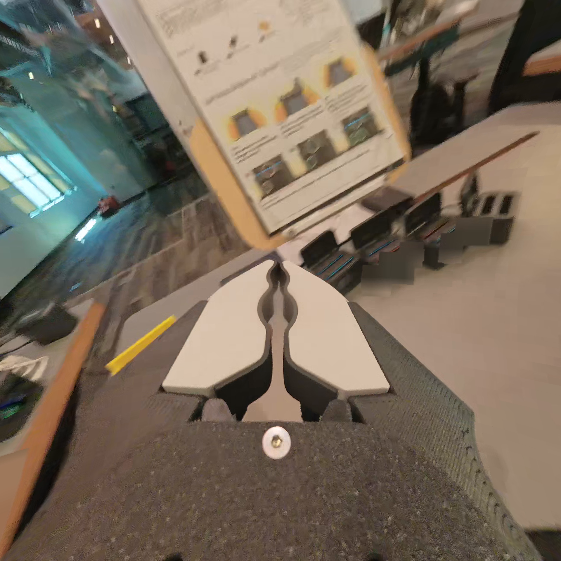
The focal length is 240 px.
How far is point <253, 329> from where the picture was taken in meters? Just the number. 0.081
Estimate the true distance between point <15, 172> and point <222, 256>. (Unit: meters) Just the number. 5.816
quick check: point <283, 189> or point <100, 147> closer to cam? point <283, 189>
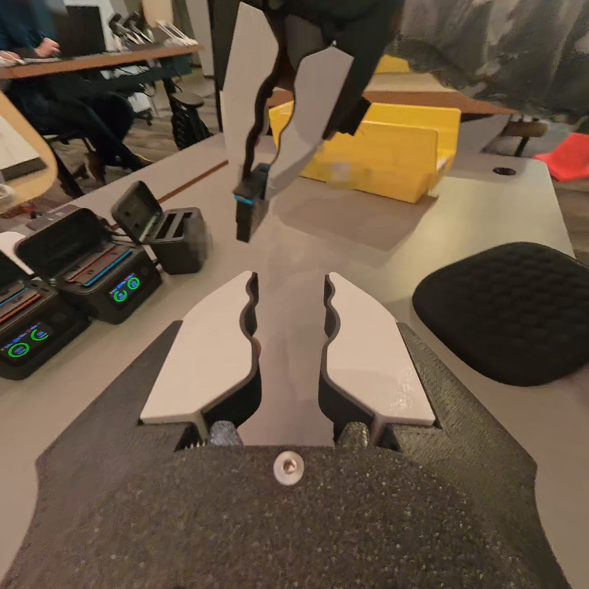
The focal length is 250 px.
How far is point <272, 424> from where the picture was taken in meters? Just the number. 0.187
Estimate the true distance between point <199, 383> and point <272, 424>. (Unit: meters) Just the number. 0.139
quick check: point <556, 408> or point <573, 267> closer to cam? point <556, 408>
